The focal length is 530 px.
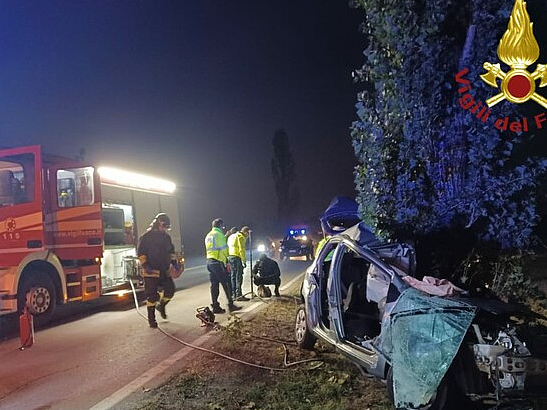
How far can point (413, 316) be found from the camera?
4223 millimetres

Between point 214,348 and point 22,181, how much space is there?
5.48 metres

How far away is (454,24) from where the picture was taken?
601cm

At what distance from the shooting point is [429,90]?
5.93m

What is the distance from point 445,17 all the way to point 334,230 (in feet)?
11.5

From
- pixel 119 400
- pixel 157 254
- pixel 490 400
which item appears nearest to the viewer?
pixel 490 400

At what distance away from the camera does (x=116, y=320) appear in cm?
953

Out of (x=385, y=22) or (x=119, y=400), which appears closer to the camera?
(x=119, y=400)

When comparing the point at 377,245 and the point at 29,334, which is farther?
the point at 29,334

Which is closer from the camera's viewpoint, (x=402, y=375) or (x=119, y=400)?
(x=402, y=375)

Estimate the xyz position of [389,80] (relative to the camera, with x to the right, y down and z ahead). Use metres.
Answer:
(1.36, -1.46, 6.25)

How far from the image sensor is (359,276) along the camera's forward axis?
6.25 meters

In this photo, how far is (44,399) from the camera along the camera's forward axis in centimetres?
521

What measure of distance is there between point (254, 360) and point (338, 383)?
4.39 ft

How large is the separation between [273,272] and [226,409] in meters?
7.09

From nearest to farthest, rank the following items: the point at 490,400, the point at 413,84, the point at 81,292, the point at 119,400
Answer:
the point at 490,400 < the point at 119,400 < the point at 413,84 < the point at 81,292

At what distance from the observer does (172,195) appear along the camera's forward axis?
1554cm

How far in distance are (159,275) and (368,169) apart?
13.1ft

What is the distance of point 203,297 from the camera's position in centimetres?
1232

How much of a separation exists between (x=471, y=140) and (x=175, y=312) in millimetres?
6503

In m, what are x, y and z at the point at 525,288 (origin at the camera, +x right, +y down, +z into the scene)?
(2.70, 0.90, 5.76)

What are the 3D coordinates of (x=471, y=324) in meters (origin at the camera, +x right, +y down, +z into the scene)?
(1.46, 0.88, 3.96)

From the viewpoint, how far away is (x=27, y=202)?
384 inches
